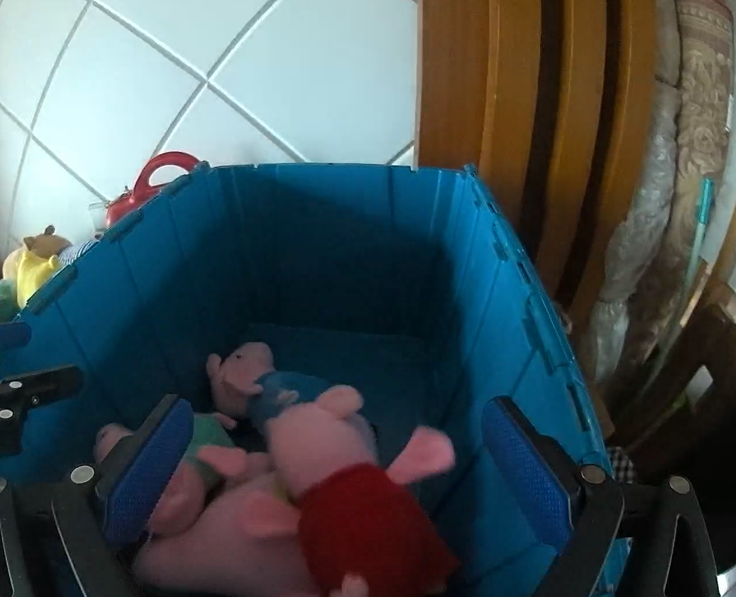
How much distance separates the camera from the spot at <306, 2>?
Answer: In camera coordinates, the spot at <306, 2> has a depth of 19.7 in.
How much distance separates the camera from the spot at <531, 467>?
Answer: In camera coordinates, the spot at <531, 467> has a depth of 3.2 in.
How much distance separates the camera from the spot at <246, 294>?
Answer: In camera coordinates, the spot at <246, 294> has a depth of 23.3 in.
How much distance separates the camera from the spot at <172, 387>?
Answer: In camera coordinates, the spot at <172, 387> has a depth of 15.1 in.
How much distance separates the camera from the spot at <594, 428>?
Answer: In camera coordinates, the spot at <594, 428> has a depth of 5.3 in.
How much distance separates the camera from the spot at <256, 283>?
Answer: In camera coordinates, the spot at <256, 283> has a depth of 23.0 in.
